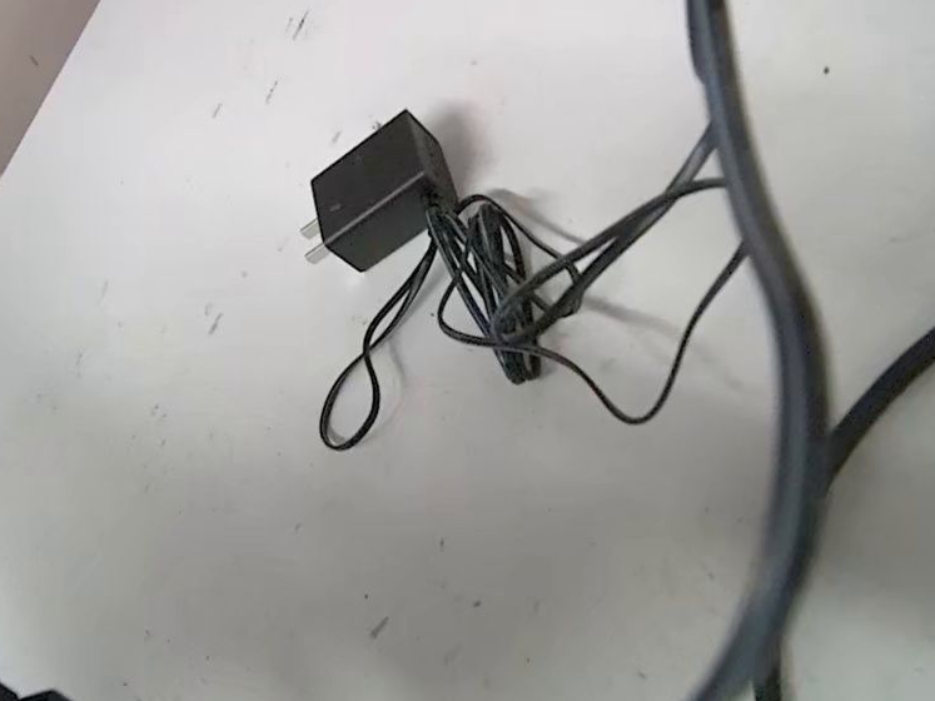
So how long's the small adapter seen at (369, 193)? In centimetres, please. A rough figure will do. 6 cm
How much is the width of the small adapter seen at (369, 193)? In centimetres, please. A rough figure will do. 4 cm
